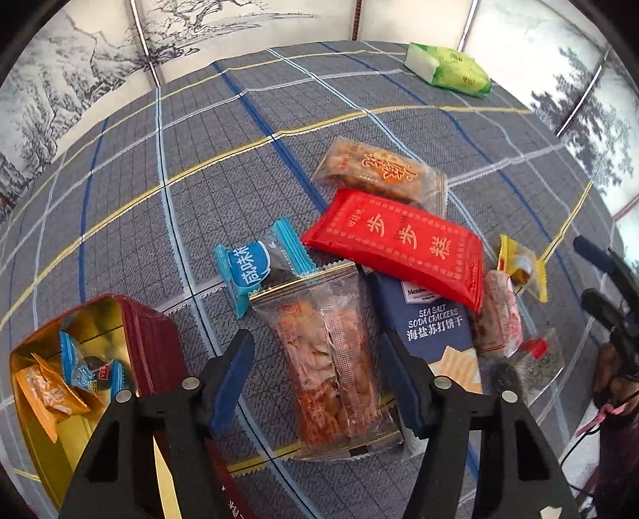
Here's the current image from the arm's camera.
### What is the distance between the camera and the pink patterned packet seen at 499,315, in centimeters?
Approx. 11.3 centimeters

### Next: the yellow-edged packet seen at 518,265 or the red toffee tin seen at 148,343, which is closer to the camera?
The red toffee tin

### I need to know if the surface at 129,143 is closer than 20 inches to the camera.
Yes

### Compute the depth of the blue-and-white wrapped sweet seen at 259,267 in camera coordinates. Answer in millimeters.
Approx. 124 millimeters

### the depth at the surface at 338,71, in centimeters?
Approx. 26.2 centimeters

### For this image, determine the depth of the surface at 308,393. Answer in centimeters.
Approx. 10.5 centimeters

